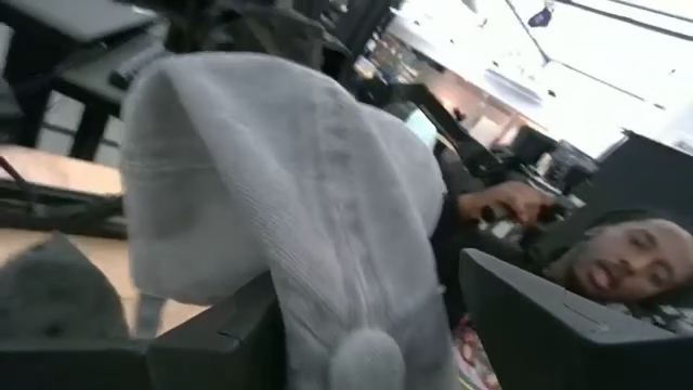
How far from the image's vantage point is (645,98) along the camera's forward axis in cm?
384.4

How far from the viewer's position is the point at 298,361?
75 millimetres

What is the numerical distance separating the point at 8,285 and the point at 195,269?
0.212 metres

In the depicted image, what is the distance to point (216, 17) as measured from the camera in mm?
212

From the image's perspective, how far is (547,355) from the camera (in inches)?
2.61

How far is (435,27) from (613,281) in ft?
16.189

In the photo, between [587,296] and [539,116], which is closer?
[587,296]

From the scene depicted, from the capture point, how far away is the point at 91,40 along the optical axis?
689mm

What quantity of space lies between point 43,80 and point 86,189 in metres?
0.298

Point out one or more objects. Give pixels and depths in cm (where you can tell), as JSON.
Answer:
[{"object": "hat", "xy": [282, 185]}, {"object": "small pompom", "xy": [363, 363], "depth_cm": 7.2}]

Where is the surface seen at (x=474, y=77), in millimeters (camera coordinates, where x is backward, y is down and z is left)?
(-4785, -1660, -1718)

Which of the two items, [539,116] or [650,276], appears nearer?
[650,276]

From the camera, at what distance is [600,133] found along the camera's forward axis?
4125mm

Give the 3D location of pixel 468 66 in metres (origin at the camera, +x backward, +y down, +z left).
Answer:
(-4.793, -1.812, -1.632)

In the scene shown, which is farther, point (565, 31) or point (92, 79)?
point (565, 31)

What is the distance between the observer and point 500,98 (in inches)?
184.60

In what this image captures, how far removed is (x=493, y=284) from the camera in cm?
8.5

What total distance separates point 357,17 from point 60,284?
0.514 m
